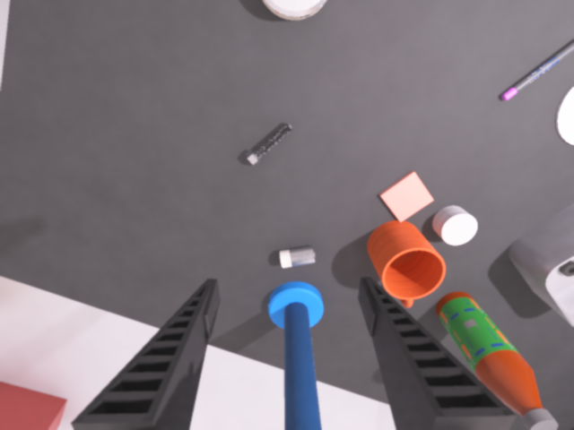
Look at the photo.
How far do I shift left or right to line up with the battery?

1.8 centimeters right

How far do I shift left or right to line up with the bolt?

2.1 centimeters left

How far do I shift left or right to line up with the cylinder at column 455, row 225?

23.7 centimeters right

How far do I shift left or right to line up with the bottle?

27.1 centimeters right

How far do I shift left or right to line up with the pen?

30.3 centimeters right

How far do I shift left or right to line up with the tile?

17.2 centimeters right

